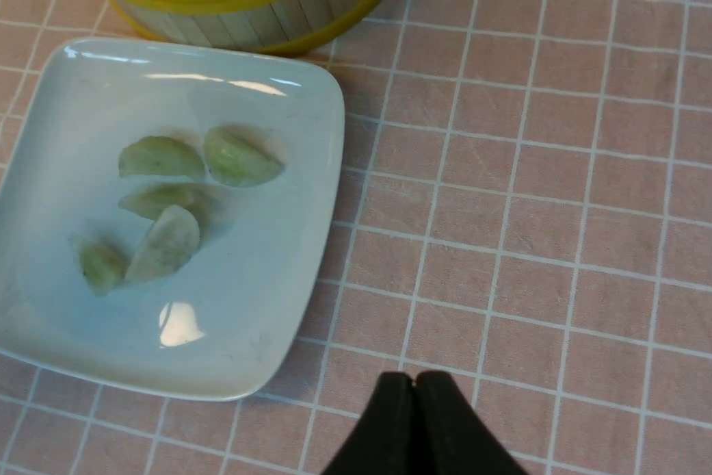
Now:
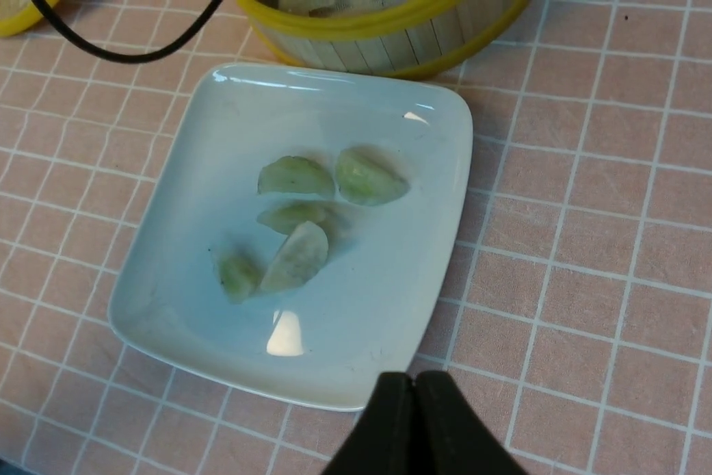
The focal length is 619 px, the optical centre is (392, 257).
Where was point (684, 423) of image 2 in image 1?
[554, 387]
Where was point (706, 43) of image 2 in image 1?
[564, 22]
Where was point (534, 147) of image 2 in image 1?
[407, 125]
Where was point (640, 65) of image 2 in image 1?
[505, 43]
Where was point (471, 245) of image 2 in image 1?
[349, 225]
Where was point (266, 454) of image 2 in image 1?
[144, 450]
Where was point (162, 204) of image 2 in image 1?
[13, 193]
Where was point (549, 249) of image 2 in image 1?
[425, 226]
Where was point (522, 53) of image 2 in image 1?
[392, 30]
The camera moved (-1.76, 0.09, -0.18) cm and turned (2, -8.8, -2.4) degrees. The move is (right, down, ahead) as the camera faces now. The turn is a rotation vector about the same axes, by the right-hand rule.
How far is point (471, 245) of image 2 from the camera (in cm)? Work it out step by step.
Match in image 1: (349, 225)
Lens distortion: small
With the camera's turn undone = (349, 225) rotated by (-2, 8.8, 2.4) degrees = (445, 247)
Shift in x = 445 − 471 = -26 px
Pixels from centre = 445 − 392 = 53 px
Depth = (focal length × move right − pixels from centre × move ahead) ÷ shift = (619 × (-1.76) − 53 × (-0.18)) ÷ (-26) = (-1089.44 − (-9.54)) ÷ (-26) = -1079.9 ÷ (-26) = 41.5 cm
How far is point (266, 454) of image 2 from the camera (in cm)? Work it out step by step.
Match in image 1: (144, 450)
Lens distortion: small
With the camera's turn undone = (144, 450) rotated by (-2, 8.8, 2.4) degrees = (239, 456)
Shift in x = 239 − 266 = -27 px
Pixels from centre = 239 − 392 = -153 px
Depth = (focal length × move right − pixels from centre × move ahead) ÷ shift = (619 × (-1.76) − (-153) × (-0.18)) ÷ (-27) = (-1089.44 − 27.54) ÷ (-27) = -1116.98 ÷ (-27) = 41.4 cm
